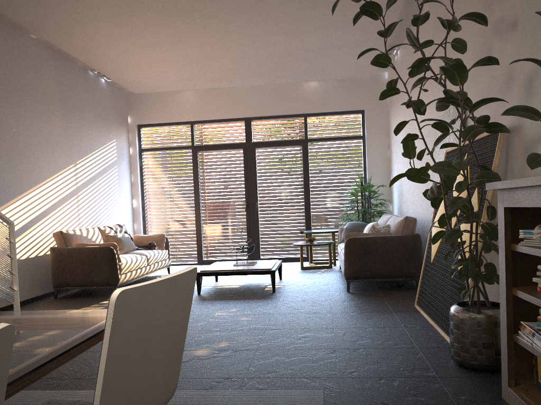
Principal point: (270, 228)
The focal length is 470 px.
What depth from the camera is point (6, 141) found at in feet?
18.7

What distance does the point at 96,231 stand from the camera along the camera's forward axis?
7097 mm

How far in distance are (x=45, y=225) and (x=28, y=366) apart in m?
5.86

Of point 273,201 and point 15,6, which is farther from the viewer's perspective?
point 273,201

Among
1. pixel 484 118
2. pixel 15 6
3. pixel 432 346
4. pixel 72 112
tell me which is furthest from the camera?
pixel 72 112

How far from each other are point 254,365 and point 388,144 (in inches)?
262

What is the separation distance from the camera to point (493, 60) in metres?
2.61

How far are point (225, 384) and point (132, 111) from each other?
7.72 metres

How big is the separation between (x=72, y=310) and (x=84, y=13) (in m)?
4.71

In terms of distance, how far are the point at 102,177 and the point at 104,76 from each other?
5.82ft

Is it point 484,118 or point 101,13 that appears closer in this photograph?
point 484,118

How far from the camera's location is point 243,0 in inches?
206

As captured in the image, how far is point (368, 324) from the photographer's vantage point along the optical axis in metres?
4.23

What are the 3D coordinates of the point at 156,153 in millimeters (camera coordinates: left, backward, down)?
(2333, -9585, -1540)

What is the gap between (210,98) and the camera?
924 centimetres

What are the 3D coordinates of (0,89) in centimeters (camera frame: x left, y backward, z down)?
(326, -565, -168)

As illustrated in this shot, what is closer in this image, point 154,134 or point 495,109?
point 495,109

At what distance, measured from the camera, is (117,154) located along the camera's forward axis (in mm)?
8863

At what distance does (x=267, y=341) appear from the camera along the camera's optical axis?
12.5 feet

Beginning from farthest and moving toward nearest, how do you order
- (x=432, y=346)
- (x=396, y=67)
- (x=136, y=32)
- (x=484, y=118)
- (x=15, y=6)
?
1. (x=396, y=67)
2. (x=136, y=32)
3. (x=15, y=6)
4. (x=432, y=346)
5. (x=484, y=118)

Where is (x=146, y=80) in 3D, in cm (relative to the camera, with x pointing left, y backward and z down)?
(218, -821, -259)

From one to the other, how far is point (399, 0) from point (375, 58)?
8.07 feet

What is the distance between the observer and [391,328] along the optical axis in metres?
4.03
